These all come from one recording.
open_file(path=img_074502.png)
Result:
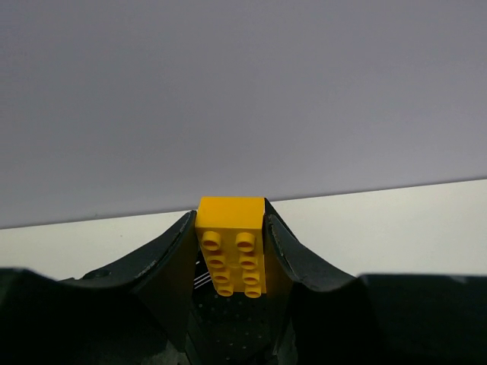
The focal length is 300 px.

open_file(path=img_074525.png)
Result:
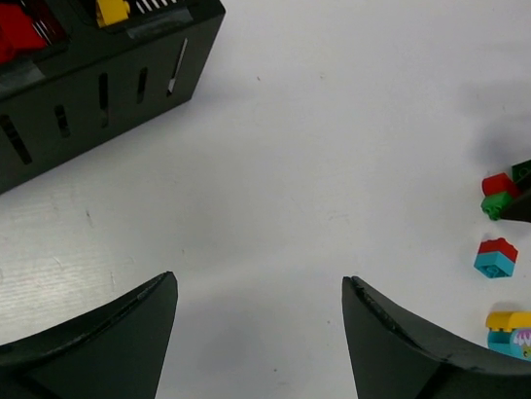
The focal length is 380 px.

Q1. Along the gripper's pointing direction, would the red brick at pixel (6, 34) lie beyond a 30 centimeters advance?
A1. no

